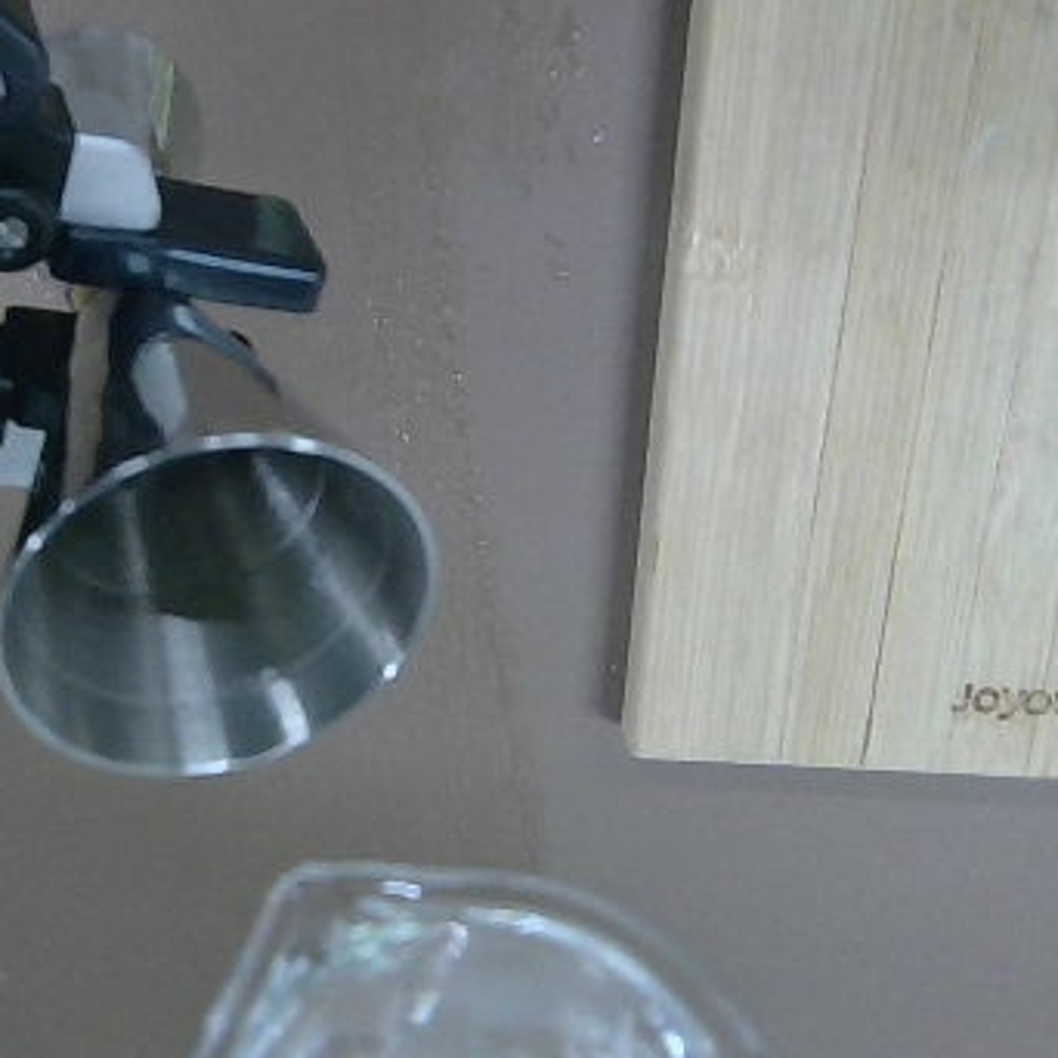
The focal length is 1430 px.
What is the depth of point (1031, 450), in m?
0.364
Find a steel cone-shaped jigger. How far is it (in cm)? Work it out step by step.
Position in the image: (215, 595)
Endpoints: (170, 775), (277, 381)
Size in the image = sqrt((277 - 170)^2 + (775 - 381)^2) = 408 px
Real size ≈ 4.9 cm
Depth = focal length * real size / size in the image = 1430 * 4.9 / 408 = 17.2 cm
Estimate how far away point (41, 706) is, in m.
0.164
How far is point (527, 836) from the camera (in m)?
0.425
